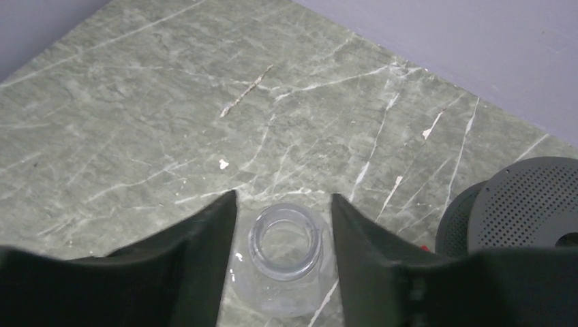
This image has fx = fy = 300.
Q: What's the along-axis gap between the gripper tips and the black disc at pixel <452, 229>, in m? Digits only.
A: 0.065
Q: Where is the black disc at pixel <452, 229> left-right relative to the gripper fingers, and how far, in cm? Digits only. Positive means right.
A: +17.3
